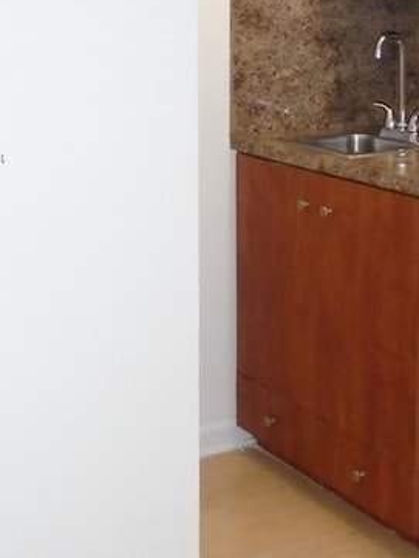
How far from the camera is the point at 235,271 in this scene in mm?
3427

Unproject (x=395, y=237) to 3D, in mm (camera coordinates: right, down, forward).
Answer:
(425, -95, 2707)

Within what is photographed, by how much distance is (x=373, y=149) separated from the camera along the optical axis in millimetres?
3384

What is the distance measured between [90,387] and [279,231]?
3.69 feet

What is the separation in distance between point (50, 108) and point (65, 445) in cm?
60

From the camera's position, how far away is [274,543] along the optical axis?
293 cm

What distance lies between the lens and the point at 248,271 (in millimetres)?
3342

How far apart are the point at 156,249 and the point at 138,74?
1.04ft

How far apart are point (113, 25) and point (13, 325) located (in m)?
0.54

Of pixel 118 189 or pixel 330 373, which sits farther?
pixel 330 373

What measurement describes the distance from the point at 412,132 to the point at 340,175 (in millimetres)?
547

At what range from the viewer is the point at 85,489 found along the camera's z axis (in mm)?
2194

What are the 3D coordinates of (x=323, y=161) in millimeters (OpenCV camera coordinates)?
(284, -291, 2930)

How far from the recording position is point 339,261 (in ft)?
9.61

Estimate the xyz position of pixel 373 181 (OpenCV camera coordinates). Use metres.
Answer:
(0.38, -0.23, 2.75)

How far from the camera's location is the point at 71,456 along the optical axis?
2168mm

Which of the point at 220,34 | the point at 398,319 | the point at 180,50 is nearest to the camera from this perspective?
the point at 180,50

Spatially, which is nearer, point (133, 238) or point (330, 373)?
point (133, 238)

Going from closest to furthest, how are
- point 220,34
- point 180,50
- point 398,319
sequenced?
point 180,50
point 398,319
point 220,34

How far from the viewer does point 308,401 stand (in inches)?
124

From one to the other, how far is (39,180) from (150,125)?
0.72 ft

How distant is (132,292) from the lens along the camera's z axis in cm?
215

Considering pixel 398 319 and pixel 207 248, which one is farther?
pixel 207 248
